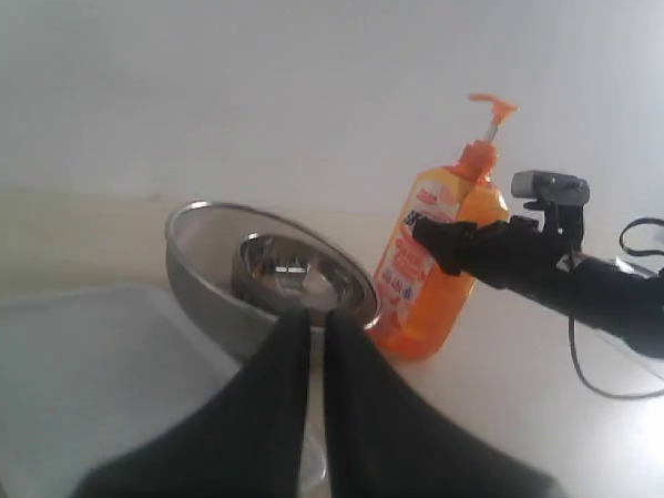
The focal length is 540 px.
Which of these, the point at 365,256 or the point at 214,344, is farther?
the point at 365,256

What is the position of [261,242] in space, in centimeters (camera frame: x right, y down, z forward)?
(-7.4, -0.7, 56.5)

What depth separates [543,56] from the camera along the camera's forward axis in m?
1.05

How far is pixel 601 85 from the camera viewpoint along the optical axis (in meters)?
1.22

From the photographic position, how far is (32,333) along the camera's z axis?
42.4cm

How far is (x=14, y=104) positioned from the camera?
0.58 metres

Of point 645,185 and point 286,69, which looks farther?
point 645,185

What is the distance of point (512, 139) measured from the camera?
1.14 metres

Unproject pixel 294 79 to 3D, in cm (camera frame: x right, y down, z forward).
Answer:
(-5.3, -23.9, 75.8)

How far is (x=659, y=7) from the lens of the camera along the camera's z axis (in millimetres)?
1183

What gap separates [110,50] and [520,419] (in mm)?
593

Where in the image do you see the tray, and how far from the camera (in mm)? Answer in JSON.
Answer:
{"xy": [73, 357], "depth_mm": 417}

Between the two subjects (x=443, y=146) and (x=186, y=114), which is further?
(x=443, y=146)

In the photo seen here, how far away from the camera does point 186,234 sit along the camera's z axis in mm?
524

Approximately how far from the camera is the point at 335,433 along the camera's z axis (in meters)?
0.09

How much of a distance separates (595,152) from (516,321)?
77.9 centimetres

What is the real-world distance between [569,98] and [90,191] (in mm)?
987

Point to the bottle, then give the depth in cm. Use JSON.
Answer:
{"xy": [429, 295], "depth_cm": 56.8}

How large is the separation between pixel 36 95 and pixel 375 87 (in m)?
0.48
